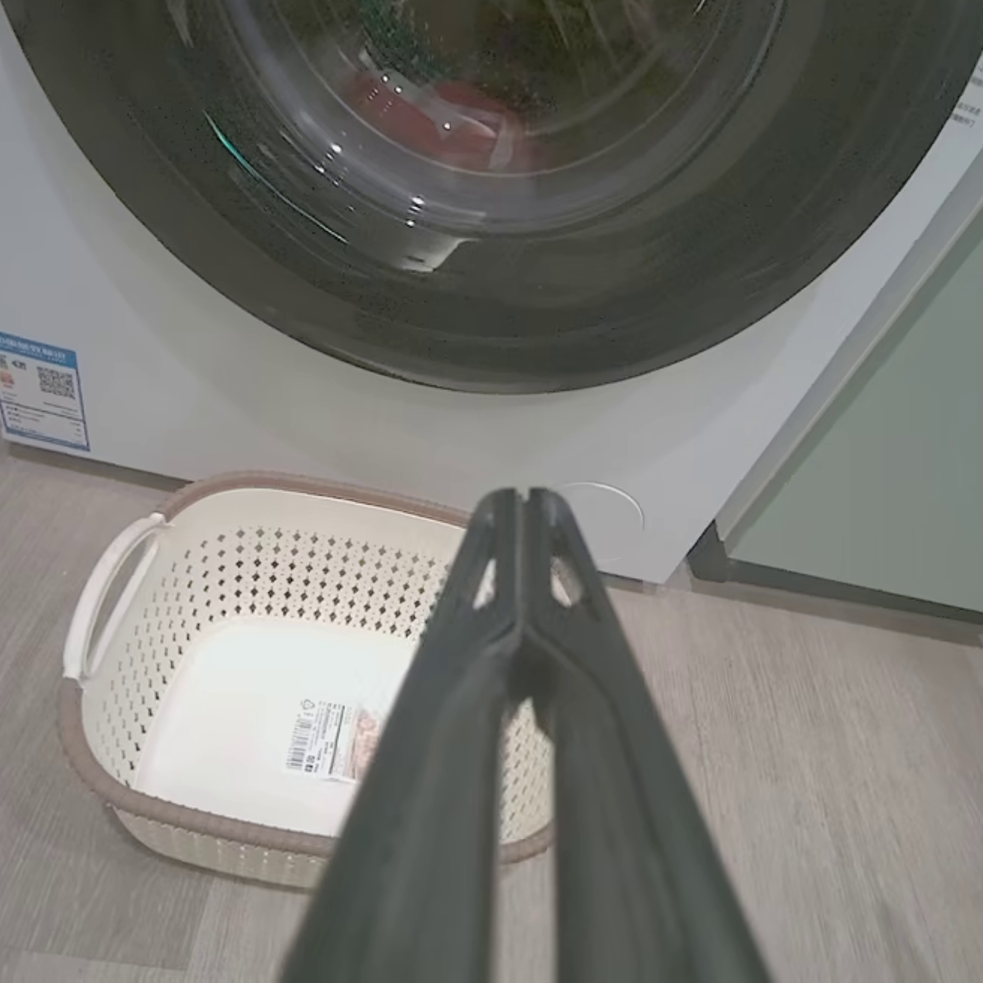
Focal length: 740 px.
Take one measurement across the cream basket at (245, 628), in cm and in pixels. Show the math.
Actual span ≈ 23.3 cm
Edges: (154, 848), (306, 481)
Span in pixels = √((306 − 154)² + (848 − 481)²) = 397 px
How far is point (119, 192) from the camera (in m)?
0.421
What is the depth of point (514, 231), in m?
0.475
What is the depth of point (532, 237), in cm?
46.9
